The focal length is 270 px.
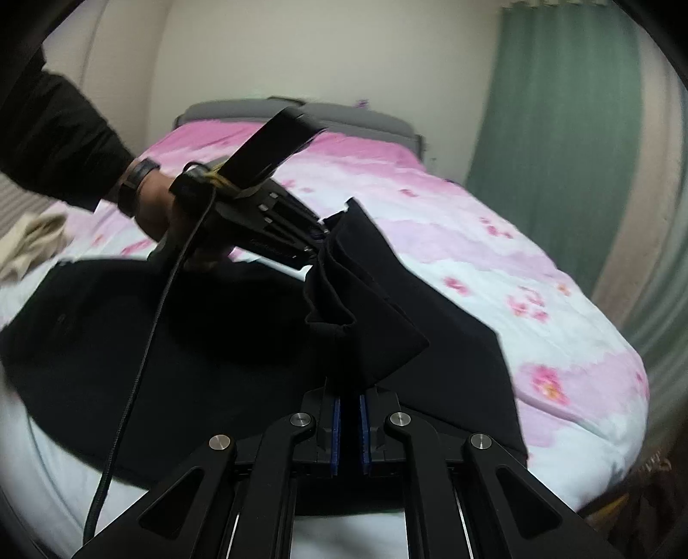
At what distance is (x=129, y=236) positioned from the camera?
1.163 ft

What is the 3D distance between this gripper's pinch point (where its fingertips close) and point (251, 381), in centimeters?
11.0

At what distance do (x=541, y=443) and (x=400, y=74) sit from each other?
245.9 centimetres

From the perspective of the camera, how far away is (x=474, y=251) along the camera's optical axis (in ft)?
1.853

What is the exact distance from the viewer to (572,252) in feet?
3.703

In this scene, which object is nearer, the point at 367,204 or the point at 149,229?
the point at 149,229

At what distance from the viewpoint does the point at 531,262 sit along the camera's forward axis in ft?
2.002

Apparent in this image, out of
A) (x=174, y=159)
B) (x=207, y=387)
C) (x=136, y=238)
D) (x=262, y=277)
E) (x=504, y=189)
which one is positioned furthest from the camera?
(x=504, y=189)

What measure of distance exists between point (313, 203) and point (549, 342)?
0.539 metres

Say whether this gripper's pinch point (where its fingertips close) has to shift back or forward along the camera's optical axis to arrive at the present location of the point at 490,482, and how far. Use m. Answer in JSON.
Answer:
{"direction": "back", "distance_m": 0.085}

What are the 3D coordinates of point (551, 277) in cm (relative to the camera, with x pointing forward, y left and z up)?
(57.5, -56.8, 4.0)

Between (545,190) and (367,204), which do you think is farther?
(545,190)

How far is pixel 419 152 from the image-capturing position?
73.36 inches

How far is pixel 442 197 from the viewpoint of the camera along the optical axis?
833 mm

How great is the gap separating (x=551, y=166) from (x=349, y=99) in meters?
1.605

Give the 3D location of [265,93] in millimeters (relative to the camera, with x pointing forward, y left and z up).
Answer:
(1558, 656, 1569)

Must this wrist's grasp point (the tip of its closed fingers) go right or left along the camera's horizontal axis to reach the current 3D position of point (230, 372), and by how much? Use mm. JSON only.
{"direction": "left", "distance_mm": 101}

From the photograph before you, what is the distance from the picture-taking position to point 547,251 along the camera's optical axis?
4.336ft

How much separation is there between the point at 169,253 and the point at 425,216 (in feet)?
1.892

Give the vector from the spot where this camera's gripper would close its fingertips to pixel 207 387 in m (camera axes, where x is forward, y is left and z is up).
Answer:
(0.049, 0.114, -0.040)

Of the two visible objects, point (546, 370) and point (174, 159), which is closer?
point (546, 370)

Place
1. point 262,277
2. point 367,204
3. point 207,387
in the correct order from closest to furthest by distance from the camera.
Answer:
1. point 207,387
2. point 262,277
3. point 367,204

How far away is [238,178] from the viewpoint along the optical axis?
0.164 metres

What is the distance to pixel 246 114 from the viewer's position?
143.6 centimetres

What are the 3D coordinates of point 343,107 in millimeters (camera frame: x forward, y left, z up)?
(1638, 36, 1401)

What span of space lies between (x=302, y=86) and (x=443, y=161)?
1433 millimetres

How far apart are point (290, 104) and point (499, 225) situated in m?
1.682
